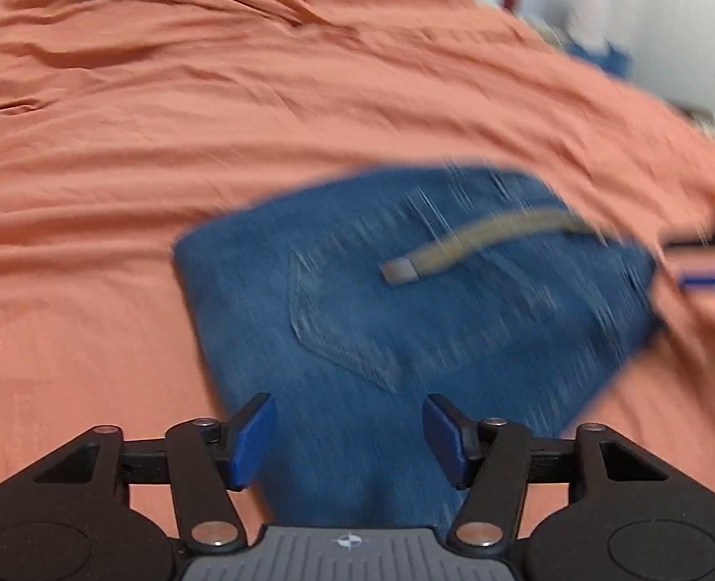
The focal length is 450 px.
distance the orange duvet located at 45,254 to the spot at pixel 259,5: 26.5 inches
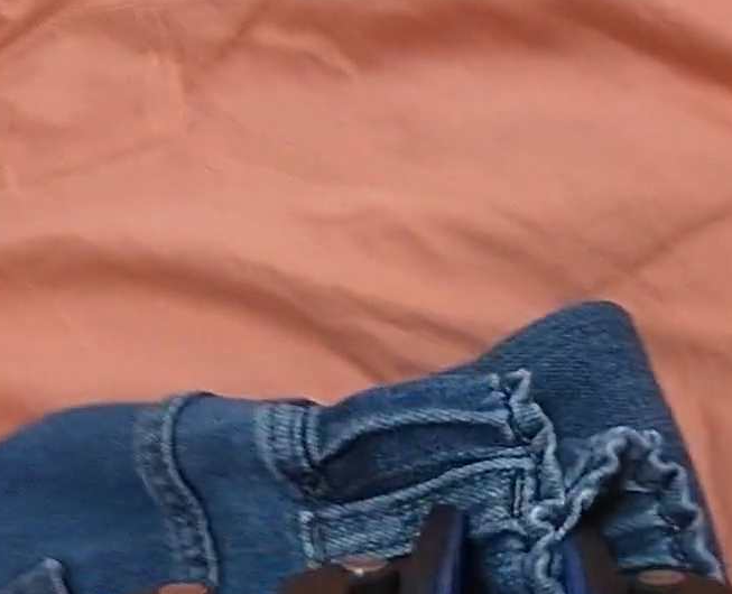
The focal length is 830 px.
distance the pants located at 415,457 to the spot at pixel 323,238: 4.7 inches
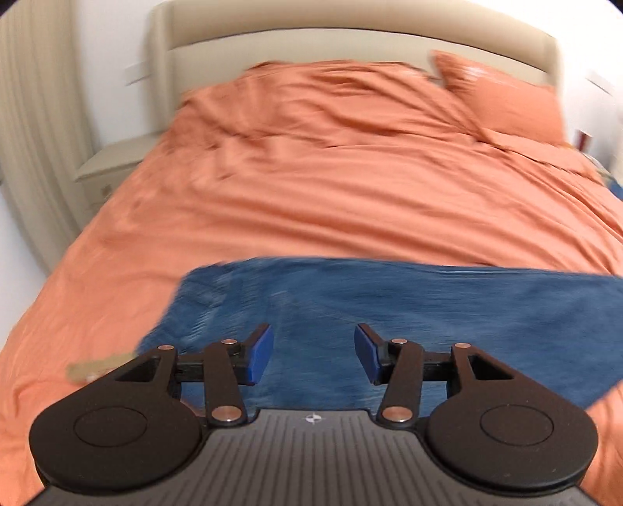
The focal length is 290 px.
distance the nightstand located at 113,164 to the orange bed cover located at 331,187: 38.6 inches
